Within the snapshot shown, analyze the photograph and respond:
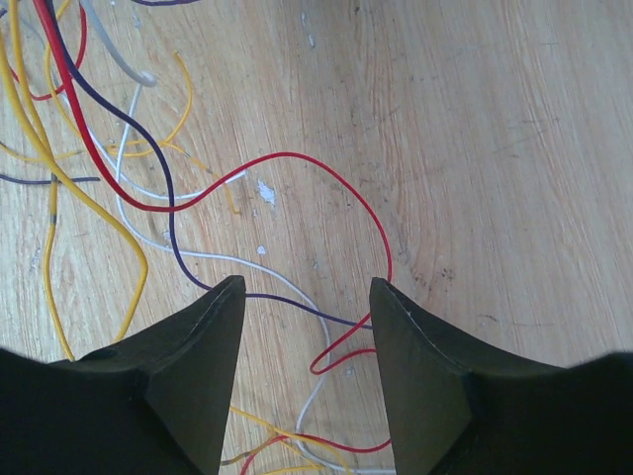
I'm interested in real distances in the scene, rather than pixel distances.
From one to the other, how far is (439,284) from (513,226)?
0.073m

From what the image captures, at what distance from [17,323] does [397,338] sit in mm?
207

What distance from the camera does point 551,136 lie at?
29.1 cm

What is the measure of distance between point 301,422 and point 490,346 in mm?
177

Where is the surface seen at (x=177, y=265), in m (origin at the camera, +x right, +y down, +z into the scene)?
(-0.082, 0.015, 0.225)

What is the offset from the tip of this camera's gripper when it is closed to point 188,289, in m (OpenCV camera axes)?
(-0.070, 0.011, 0.076)

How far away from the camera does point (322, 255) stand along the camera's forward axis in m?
0.244

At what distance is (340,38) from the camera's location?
0.260 metres

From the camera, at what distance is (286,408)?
231 mm

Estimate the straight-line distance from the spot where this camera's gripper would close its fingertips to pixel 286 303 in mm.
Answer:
91

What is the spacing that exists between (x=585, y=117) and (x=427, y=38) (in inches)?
5.54

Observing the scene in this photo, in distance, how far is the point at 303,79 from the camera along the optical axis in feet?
0.824

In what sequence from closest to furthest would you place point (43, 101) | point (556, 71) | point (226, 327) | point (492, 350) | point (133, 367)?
point (133, 367), point (492, 350), point (226, 327), point (43, 101), point (556, 71)

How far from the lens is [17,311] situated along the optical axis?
0.205m

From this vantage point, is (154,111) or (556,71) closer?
(154,111)

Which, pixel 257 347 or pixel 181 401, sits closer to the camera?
pixel 181 401

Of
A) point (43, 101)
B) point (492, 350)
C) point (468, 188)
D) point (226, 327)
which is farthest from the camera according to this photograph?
point (468, 188)

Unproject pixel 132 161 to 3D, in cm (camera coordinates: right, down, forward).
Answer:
(-10.8, -4.5, 22.4)

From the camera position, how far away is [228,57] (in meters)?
0.241

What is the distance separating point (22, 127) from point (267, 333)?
17.9 cm

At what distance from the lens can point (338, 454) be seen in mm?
235

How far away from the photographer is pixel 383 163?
0.848ft

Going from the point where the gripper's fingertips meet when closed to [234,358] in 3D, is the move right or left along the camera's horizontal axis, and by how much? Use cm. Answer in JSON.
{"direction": "left", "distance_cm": 2.3}

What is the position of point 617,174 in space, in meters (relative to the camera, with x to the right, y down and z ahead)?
(0.235, -0.051, 0.301)

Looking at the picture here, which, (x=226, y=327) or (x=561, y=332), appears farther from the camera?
(x=561, y=332)

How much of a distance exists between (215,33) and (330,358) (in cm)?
21.5

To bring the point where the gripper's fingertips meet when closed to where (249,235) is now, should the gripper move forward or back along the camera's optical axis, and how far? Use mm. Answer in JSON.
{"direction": "forward", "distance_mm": 86}
